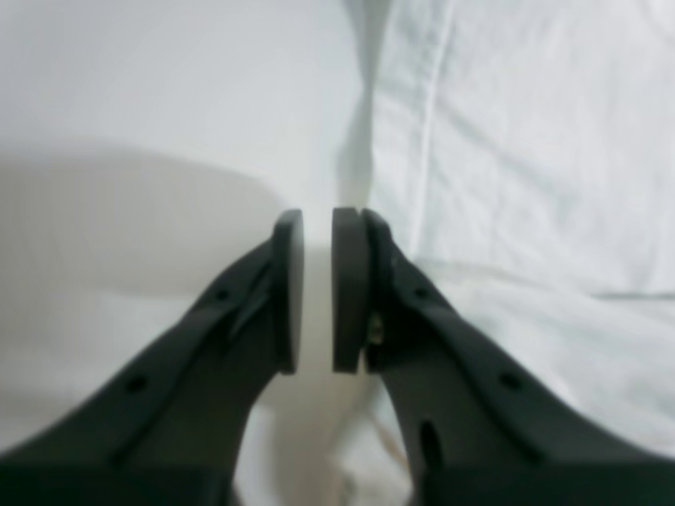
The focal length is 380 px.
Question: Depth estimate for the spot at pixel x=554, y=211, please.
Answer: 14.4 centimeters

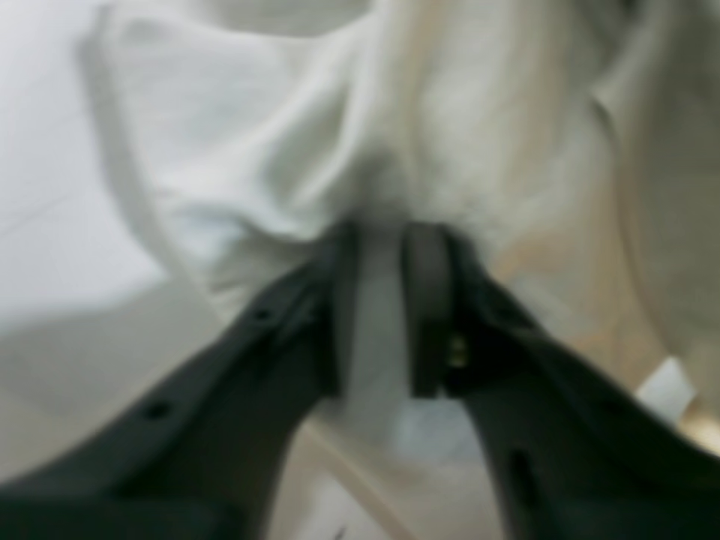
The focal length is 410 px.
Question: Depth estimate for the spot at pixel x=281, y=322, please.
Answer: 8.2 centimeters

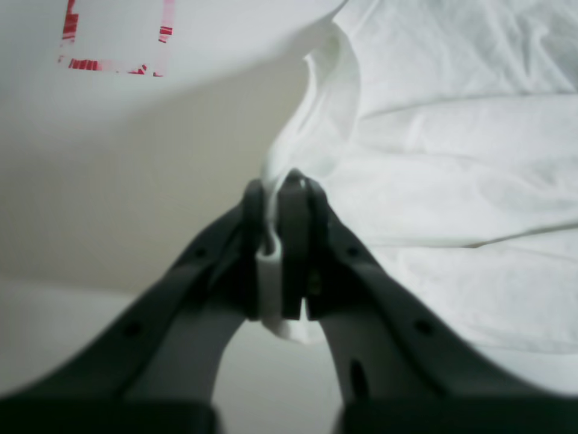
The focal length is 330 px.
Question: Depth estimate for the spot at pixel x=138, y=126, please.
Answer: 24.5 centimeters

